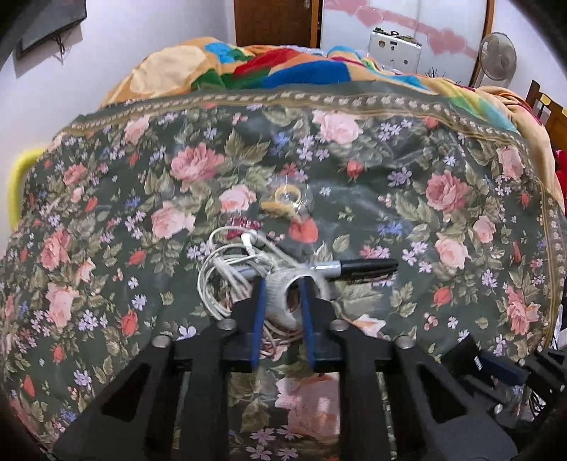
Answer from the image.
1. Of pixel [315, 124] and the black marker seen at [361, 266], which is a longer way from the camera?
a. the black marker seen at [361, 266]
b. pixel [315, 124]
b
2. please estimate depth for the colourful blanket seen at [283, 71]
a. 12.0 cm
b. 26.3 cm
b
3. Need depth of the grey roll seen at [279, 301] from the camera.
a. 10.8 cm
b. 22.0 cm
c. 45.0 cm
a
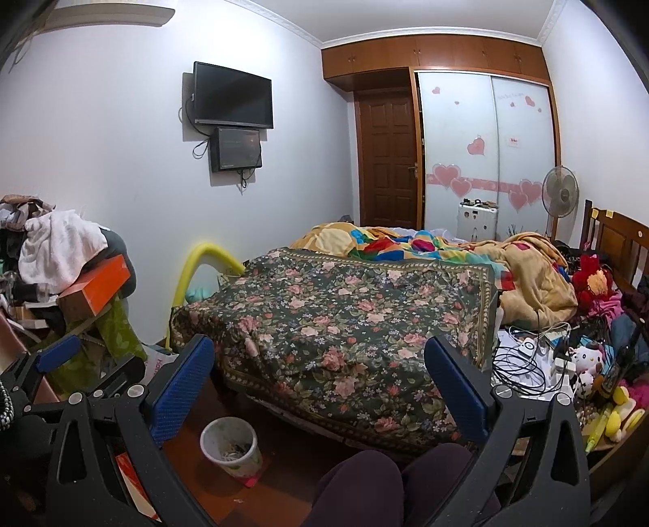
4. Of pixel [214, 256] and pixel [308, 157], which is a longer way from the camera?
a. pixel [308, 157]
b. pixel [214, 256]
a
5. please estimate depth for pixel [414, 324]
a. 29.6 cm
b. 64.9 cm
b
6. Need depth of pixel [280, 213] from the camera.
a. 63.2 cm
b. 204.8 cm
c. 113.8 cm
b
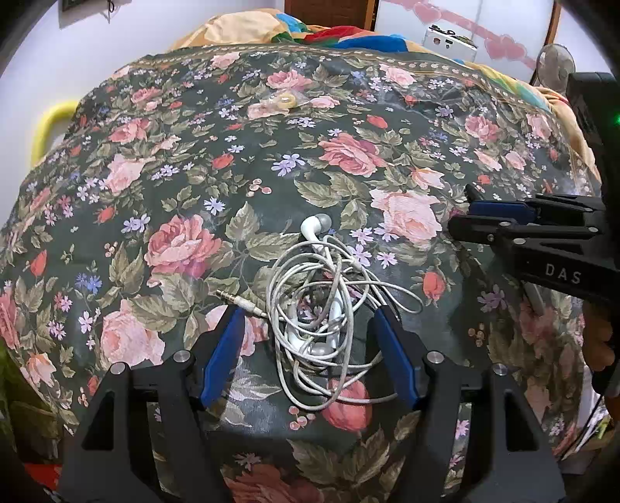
7. Of pixel [477, 315] and pixel [484, 207], which is a longer way from the camera?
a. pixel [477, 315]
b. pixel [484, 207]
b
8. please estimate depth for pixel [335, 63]
a. 24.8 cm
b. 2.9 cm
c. 5.9 cm
d. 12.0 cm
a
9. Need depth of pixel [219, 192] from the camera.
a. 15.5 cm
b. 53.9 cm
c. 100.5 cm
d. 28.9 cm
a
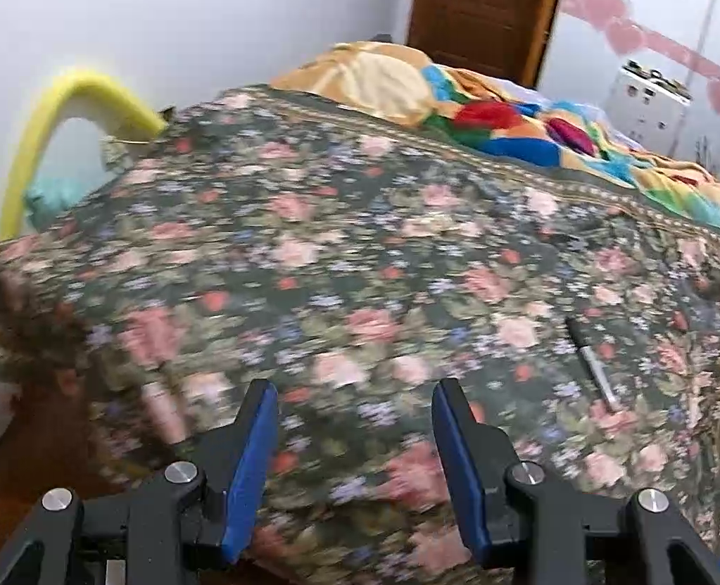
10. Of the dark pen-like marker seen at [592, 365] and the colourful blanket seen at [531, 124], which is a longer way from the camera?
a. the dark pen-like marker
b. the colourful blanket
b
11. please estimate depth for the dark floral cover seen at [358, 266]
a. 13.5 cm
b. 25.9 cm
c. 7.0 cm
d. 49.7 cm
d
12. Need depth of pixel [203, 101] from the camera.
a. 246.8 cm
b. 444.7 cm
c. 137.0 cm
d. 76.0 cm
c
